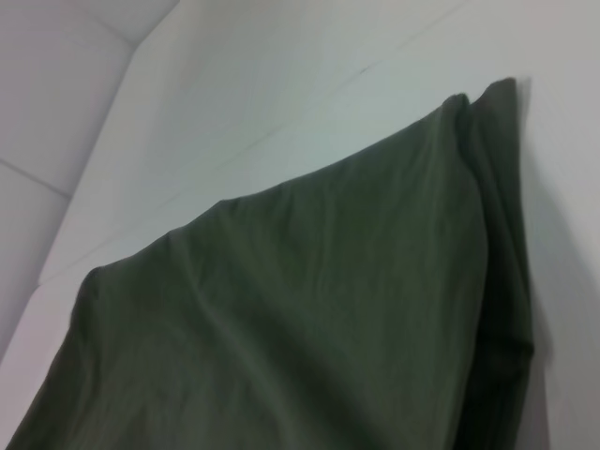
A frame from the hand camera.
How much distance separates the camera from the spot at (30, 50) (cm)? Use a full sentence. Judging by eye, the spot at (30, 50) is 107.3 centimetres from the camera.
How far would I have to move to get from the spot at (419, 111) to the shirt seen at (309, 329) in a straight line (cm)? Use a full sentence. Measured point to point, the spot at (419, 111) and the shirt seen at (309, 329) are 16.2 centimetres apart.
